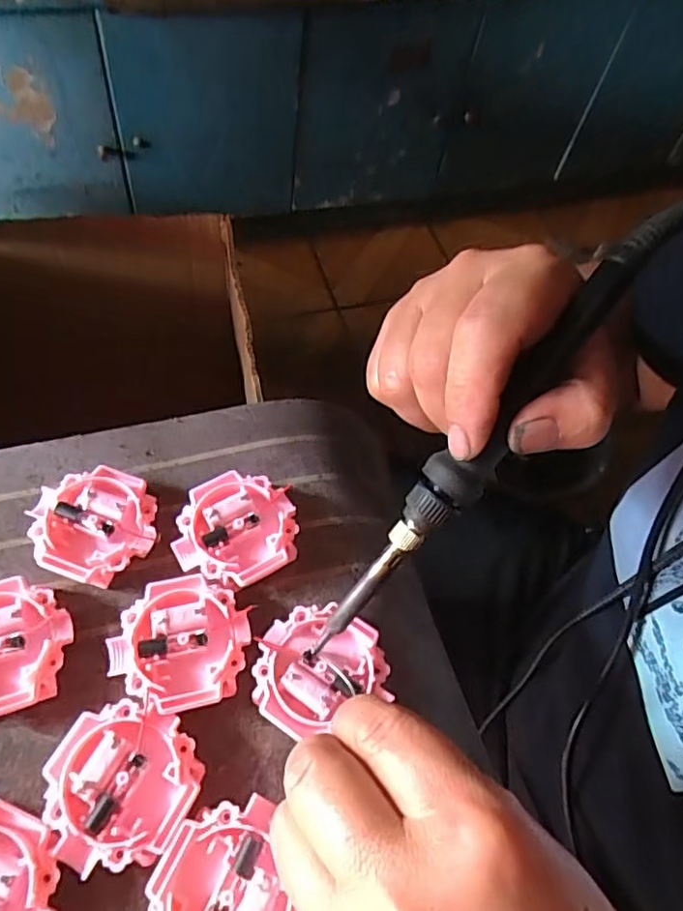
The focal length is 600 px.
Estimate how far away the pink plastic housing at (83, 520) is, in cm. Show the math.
Edges: (27, 533), (157, 533)
Physical span ≈ 5.9 cm
Apparent span = 157 - 27 = 130 px
Depth = focal length × physical span / apparent span = 600 × 5.9 / 130 = 27.2 cm
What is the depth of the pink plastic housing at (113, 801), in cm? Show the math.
Edges: (123, 699), (123, 871)
Physical span ≈ 6.3 cm
Apparent span = 871 - 699 = 172 px
Depth = focal length × physical span / apparent span = 600 × 6.3 / 172 = 22.0 cm
